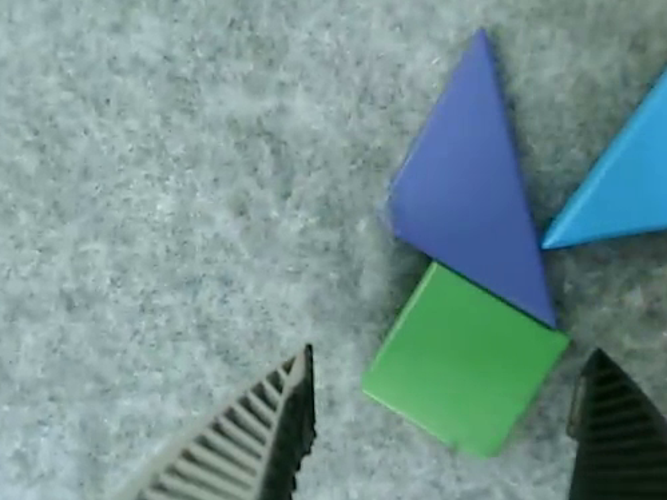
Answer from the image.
<question>How wide is the green square at (x=461, y=362) from the gripper's point of view?</question>
<answer>1.4 inches.</answer>
<question>Checking: how far is the green square at (x=461, y=362) from my camera right now?</question>
<answer>5.4 inches.</answer>
